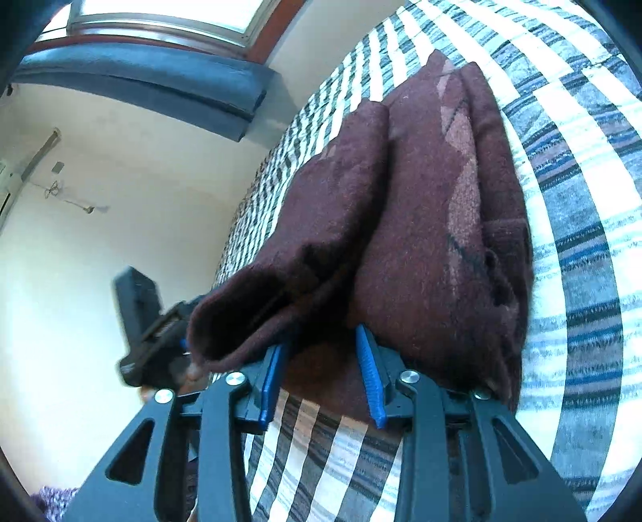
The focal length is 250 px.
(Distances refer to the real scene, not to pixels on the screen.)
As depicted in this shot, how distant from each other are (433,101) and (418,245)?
0.105 meters

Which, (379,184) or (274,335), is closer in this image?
(274,335)

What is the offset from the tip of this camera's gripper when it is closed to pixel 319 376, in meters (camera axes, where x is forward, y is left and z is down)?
(0.012, 0.003, 0.029)

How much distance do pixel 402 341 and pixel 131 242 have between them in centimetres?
131.8

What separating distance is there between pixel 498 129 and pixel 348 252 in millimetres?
104

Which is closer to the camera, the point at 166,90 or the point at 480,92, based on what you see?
the point at 480,92

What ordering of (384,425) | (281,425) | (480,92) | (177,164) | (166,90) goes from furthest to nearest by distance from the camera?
(177,164)
(166,90)
(281,425)
(480,92)
(384,425)

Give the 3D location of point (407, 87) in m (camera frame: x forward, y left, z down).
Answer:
(0.152, -0.069, -0.149)

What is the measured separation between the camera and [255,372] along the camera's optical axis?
87mm

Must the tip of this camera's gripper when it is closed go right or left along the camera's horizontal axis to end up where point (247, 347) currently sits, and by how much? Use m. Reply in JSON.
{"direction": "left", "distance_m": 0.033}

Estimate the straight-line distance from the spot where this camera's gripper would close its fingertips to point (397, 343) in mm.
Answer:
42

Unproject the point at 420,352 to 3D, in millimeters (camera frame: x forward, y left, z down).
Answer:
(93, -40, 35)

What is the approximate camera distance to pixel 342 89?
0.342 meters

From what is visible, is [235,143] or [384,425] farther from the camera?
[235,143]

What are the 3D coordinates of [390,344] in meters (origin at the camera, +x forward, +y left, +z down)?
(0.105, -0.030, 0.034)

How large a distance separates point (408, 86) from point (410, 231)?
139 millimetres

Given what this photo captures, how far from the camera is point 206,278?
113.7cm

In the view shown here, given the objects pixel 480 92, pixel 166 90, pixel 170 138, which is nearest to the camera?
pixel 480 92

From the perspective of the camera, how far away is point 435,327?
8.7 centimetres

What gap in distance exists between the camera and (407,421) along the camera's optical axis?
0.061 m

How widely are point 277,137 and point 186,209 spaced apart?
25.98 inches

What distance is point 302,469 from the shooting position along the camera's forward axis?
13.3 cm

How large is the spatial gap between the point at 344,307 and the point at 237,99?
765 millimetres

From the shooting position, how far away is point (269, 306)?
108 millimetres

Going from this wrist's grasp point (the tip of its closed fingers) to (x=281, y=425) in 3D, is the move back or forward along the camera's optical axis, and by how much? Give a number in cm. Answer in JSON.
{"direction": "forward", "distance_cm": 4.8}

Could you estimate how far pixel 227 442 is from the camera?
0.048m

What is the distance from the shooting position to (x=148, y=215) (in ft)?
3.351
